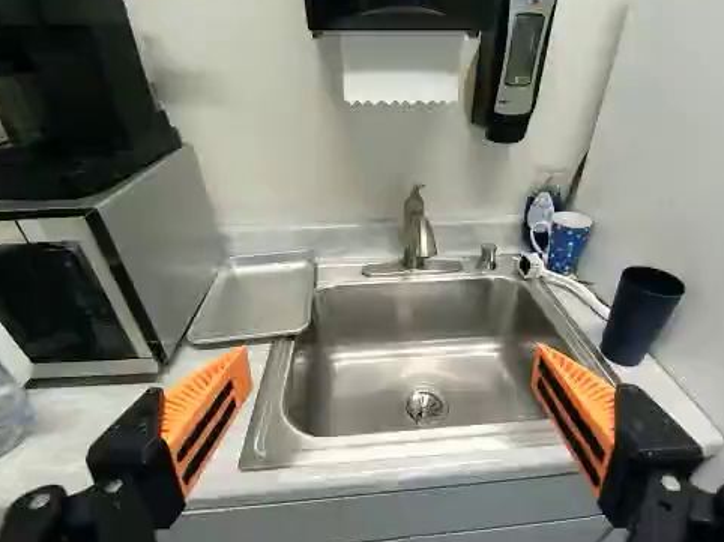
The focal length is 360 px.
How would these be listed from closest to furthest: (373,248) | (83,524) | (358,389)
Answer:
(83,524) < (358,389) < (373,248)

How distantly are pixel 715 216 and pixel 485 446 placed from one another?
0.49m

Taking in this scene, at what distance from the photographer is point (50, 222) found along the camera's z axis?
1.598 ft

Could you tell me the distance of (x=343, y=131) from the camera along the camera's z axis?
2.736ft

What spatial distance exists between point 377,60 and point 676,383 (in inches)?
29.53

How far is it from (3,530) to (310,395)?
0.66 metres

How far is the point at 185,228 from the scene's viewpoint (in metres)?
0.75

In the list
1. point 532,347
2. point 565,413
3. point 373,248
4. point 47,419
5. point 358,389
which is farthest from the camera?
point 373,248

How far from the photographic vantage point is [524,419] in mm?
754

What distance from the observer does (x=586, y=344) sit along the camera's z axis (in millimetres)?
660

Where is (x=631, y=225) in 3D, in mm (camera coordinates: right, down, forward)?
(537, -90, 672)

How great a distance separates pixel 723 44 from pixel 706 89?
6.2 centimetres

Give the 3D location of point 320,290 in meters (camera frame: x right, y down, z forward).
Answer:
(-0.098, 0.048, 0.873)

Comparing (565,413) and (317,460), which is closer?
(565,413)

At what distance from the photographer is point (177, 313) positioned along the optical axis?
2.312ft

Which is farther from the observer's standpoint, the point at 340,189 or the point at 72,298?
the point at 340,189

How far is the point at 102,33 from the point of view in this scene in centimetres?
53.7

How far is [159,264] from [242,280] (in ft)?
0.90

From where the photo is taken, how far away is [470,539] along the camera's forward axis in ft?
1.93

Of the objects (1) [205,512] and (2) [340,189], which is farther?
(2) [340,189]

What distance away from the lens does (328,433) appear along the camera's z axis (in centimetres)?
75.9

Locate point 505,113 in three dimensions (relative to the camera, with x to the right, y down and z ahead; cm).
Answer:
(30.0, -33.0, 72.8)

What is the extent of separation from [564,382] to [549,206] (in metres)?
0.82
